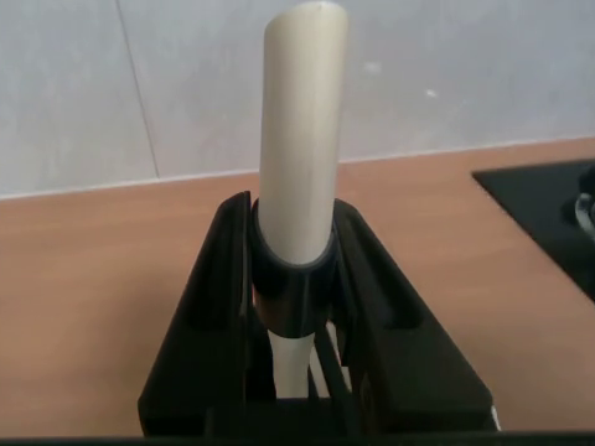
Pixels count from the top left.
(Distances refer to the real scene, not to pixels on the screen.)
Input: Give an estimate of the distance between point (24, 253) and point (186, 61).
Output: 33.7cm.
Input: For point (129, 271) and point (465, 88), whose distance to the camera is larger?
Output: Point (465, 88).
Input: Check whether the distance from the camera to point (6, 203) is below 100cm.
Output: Yes.
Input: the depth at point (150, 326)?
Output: 42.7cm.
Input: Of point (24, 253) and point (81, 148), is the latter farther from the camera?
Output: Yes.
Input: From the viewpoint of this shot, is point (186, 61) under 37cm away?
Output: No.
